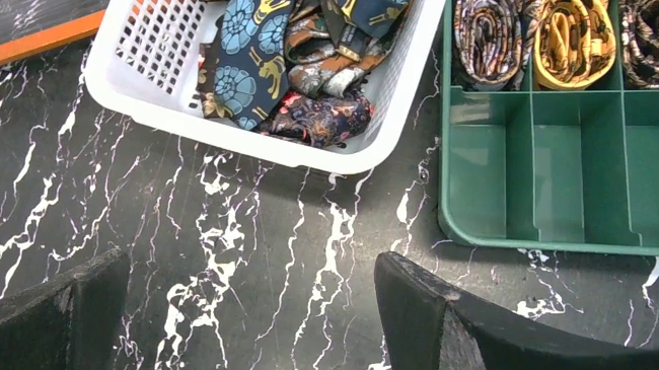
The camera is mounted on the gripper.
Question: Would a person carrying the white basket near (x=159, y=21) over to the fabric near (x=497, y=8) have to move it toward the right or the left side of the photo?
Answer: right

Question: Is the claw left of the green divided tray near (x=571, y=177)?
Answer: yes

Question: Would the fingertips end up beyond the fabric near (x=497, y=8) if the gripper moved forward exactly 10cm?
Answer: no

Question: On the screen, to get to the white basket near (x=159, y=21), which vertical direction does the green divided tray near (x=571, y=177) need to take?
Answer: up

